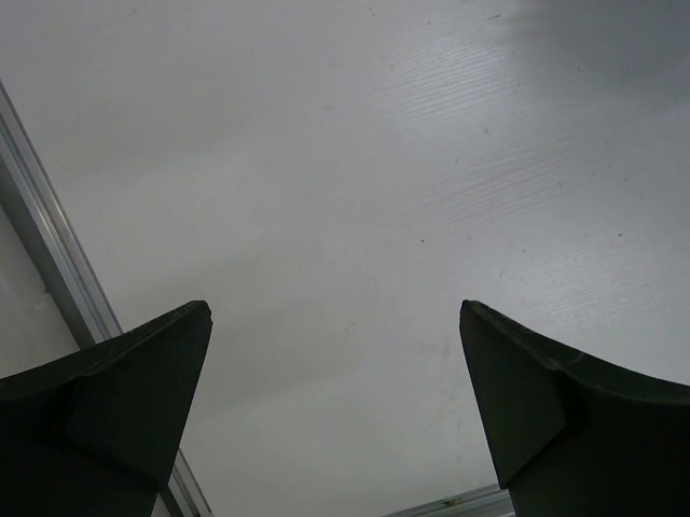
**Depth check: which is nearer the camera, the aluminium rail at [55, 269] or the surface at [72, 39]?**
The surface at [72, 39]

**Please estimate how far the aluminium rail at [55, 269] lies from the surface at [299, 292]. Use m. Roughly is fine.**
0.23 metres

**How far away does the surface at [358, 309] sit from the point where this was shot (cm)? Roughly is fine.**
39 centimetres

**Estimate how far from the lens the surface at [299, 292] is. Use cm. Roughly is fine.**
38 centimetres

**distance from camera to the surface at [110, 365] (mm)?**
92 millimetres

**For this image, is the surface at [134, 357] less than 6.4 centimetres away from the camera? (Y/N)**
N

